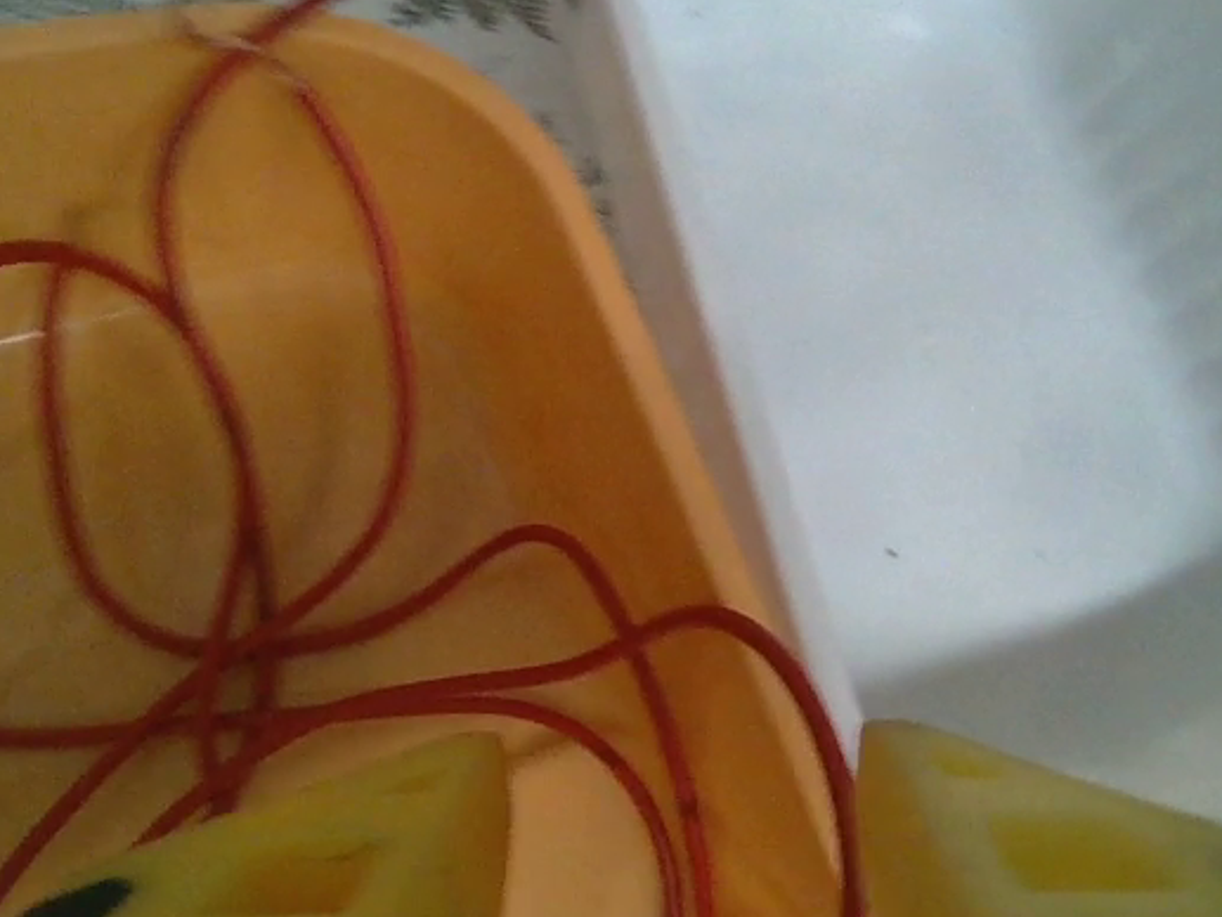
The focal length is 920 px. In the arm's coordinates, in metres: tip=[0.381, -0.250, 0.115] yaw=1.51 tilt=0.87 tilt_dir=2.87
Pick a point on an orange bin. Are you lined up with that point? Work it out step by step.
Orange bin: at (540, 412)
Where the gripper would land if lowered straight down: (569, 793)
Offset right in the image ≈ -0.010 m
Offset up in the image ≈ 0.069 m
Image right, in the arm's axes = (cos(yaw), sin(yaw)) = (cos(1.51), sin(1.51)) = (0.061, 0.998)
Image up, in the arm's axes = (-sin(yaw), cos(yaw)) = (-0.998, 0.061)
Move = offset right × image right + offset up × image up = -0.010 × (0.061, 0.998) + 0.069 × (-0.998, 0.061) = (-0.069, -0.006) m
New position = tip + move = (0.381, -0.250) + (-0.069, -0.006) = (0.312, -0.256) m
Length of the move = √((-0.069)² + (-0.006)²) = 0.069 m
Lined up (within 0.02 m)? 0.069 ≥ 0.02, so no
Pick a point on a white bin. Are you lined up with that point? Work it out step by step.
White bin: at (1012, 341)
Where the gripper would land if lowered straight down: (569, 793)
Offset right in the image ≈ 0.109 m
Offset up in the image ≈ 0.107 m
Image right, in the arm's axes = (cos(yaw), sin(yaw)) = (cos(1.51), sin(1.51)) = (0.061, 0.998)
Image up, in the arm's axes = (-sin(yaw), cos(yaw)) = (-0.998, 0.061)
Move = offset right × image right + offset up × image up = 0.109 × (0.061, 0.998) + 0.107 × (-0.998, 0.061) = (-0.100, 0.115) m
New position = tip + move = (0.381, -0.250) + (-0.100, 0.115) = (0.281, -0.135) m
Length of the move = √((-0.100)² + 0.115²) = 0.152 m
Lined up (within 0.02 m)? 0.152 ≥ 0.02, so no
